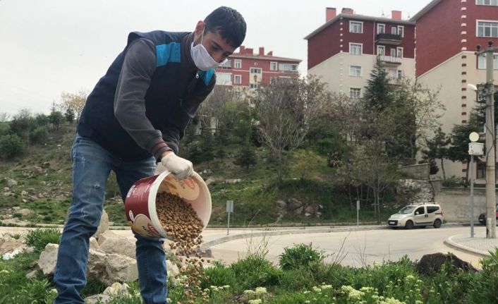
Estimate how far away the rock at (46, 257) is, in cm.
478.1
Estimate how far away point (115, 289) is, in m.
3.916
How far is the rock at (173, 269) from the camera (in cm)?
485.5
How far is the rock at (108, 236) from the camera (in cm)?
675.6
